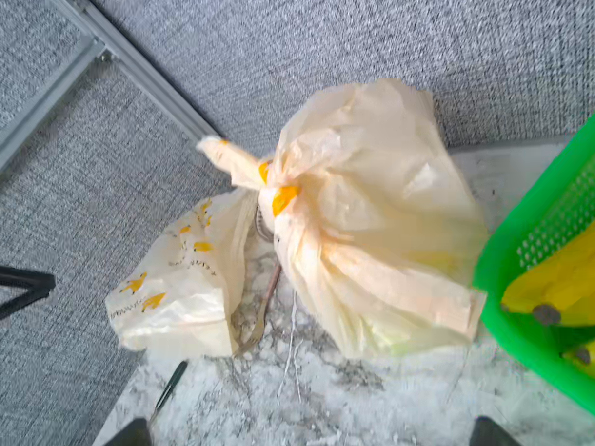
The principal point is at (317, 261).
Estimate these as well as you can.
Q1. Relative to the camera, where is the yellow banana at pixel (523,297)? Axes are x right, y down, z forward; units are cm.
A1. 15.1, 2.9, 23.3

